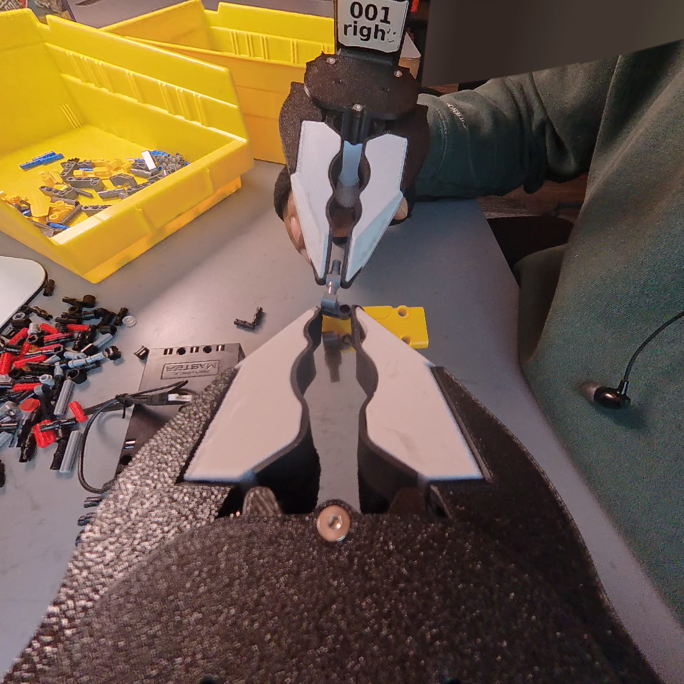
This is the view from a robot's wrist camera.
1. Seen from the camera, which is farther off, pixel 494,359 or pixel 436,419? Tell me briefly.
Farther: pixel 494,359
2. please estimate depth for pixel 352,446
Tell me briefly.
It's roughly 18.3 cm from the lens.
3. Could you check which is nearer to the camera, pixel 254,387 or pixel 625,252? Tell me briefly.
Going with pixel 254,387.
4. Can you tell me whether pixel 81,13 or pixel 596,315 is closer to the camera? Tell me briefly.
The nearer one is pixel 596,315.
